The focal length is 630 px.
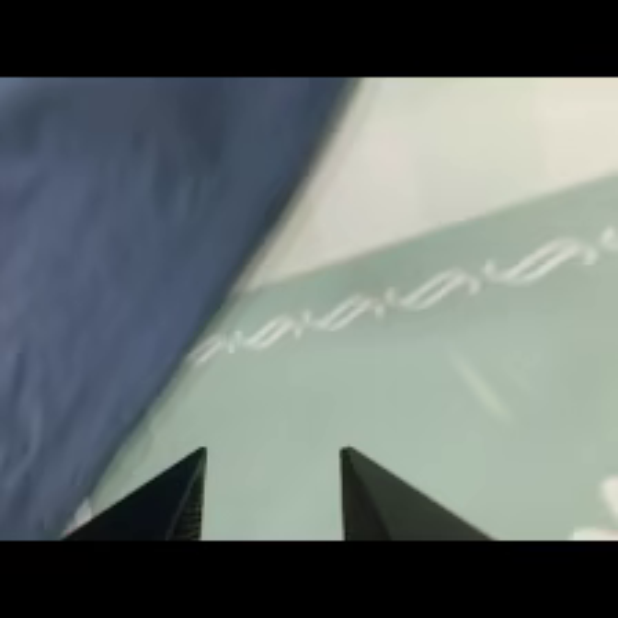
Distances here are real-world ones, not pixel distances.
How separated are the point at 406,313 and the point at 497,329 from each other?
33 millimetres

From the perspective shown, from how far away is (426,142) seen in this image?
0.213m

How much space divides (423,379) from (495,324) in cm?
3.3

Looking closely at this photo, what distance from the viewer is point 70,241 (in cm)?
30.7

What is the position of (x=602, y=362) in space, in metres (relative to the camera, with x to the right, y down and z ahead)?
(0.104, 0.006, 0.198)

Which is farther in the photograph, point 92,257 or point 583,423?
point 92,257

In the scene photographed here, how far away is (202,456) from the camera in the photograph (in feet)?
0.611

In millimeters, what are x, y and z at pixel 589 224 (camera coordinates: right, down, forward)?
(97, -36, 192)

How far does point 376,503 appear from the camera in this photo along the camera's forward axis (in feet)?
0.506

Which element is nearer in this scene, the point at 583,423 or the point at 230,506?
the point at 583,423

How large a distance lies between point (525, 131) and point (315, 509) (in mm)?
166

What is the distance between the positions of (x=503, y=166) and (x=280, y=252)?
0.090 m

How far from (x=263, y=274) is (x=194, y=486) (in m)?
0.114

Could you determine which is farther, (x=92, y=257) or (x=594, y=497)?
(x=92, y=257)

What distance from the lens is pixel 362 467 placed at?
176 mm

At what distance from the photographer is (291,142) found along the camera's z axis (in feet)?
0.777

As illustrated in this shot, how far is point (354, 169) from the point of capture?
0.754 feet

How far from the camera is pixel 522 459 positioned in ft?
0.714

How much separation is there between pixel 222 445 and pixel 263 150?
5.23 inches

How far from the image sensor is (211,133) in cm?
24.9

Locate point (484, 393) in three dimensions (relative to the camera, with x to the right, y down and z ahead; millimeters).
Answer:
(75, 17, 220)
